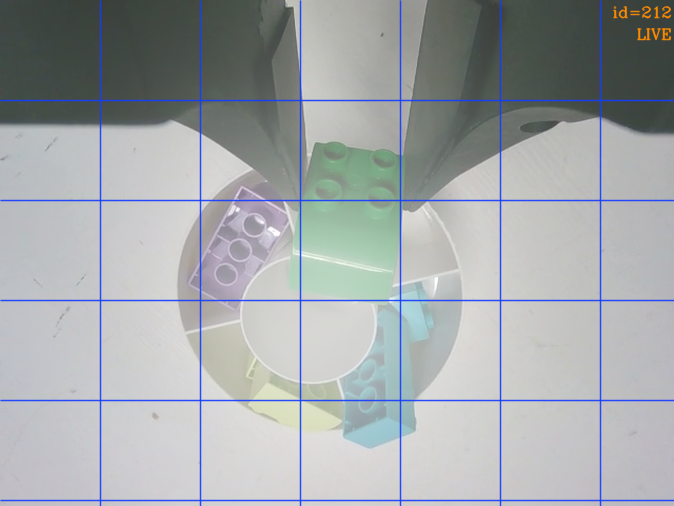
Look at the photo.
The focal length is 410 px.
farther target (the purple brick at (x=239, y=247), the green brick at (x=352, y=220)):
the purple brick
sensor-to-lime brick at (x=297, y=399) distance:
21 cm
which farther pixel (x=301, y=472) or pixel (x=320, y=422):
pixel (x=301, y=472)
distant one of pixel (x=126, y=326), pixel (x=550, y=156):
pixel (x=126, y=326)
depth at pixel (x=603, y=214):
27 cm
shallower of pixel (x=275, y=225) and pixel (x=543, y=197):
pixel (x=275, y=225)
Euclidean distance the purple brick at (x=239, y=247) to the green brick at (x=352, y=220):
11 cm
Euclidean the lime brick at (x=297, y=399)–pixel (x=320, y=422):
2 cm
